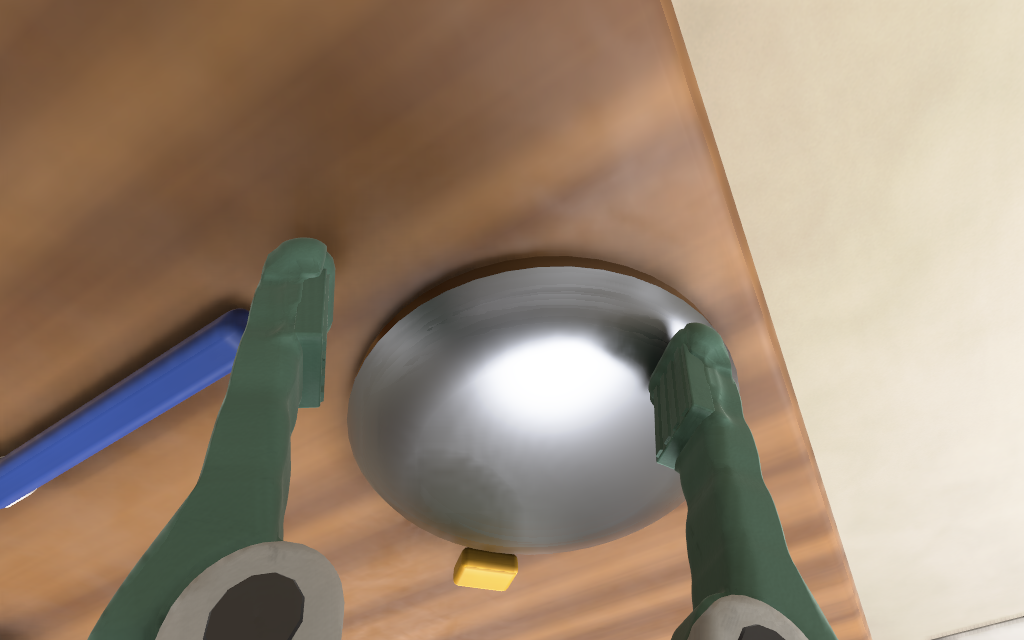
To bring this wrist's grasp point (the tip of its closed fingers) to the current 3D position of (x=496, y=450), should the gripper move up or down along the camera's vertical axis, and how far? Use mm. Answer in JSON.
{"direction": "down", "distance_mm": 48}

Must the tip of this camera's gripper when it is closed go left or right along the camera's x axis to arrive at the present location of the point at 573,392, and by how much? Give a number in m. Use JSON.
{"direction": "right", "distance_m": 0.023}

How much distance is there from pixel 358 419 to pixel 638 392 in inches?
3.97

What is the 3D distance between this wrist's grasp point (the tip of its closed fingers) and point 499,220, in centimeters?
3.2

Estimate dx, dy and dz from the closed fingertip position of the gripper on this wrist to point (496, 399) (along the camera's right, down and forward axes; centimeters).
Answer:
(-0.4, 2.6, 1.3)

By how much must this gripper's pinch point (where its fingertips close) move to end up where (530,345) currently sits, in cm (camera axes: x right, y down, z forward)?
(0.8, 0.8, 0.4)

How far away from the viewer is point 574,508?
0.184 metres

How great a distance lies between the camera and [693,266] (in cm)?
14.8

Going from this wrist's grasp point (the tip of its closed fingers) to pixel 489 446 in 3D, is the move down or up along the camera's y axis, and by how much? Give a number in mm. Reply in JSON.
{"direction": "down", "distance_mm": 46}

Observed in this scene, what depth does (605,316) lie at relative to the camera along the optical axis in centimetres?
13.8

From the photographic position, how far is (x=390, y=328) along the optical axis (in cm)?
14.7

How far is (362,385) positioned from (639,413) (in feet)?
0.324

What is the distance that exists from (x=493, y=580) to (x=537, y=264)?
158mm

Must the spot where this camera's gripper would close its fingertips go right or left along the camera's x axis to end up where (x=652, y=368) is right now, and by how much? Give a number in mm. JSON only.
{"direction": "right", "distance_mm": 49}

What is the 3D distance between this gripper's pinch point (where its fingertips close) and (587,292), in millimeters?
27

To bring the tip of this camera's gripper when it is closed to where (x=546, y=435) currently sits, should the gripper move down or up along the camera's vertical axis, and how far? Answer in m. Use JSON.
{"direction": "down", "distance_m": 0.041}

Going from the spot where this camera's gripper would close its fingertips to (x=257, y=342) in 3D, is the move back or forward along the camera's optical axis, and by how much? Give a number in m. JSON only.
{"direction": "back", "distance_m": 0.049}

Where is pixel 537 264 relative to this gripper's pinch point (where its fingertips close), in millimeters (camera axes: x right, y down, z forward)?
(10, -18, 3)

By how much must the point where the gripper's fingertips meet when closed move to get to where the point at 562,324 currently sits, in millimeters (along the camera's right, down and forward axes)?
(18, 1, 2)

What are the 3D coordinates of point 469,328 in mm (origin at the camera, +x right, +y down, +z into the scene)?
(-13, 3, 139)
